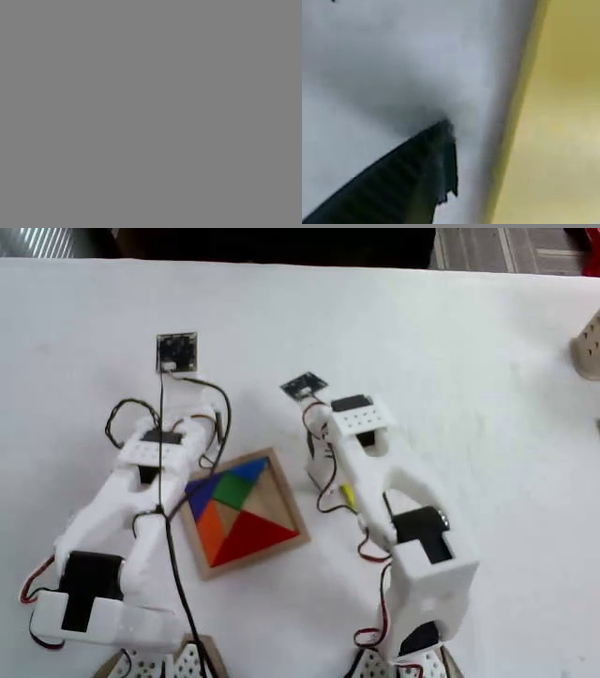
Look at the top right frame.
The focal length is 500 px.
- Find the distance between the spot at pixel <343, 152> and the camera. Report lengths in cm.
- About 13.4 centimeters.
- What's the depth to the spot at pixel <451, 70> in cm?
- About 11.9 centimeters.
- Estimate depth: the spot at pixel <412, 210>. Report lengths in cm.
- About 10.3 centimeters.
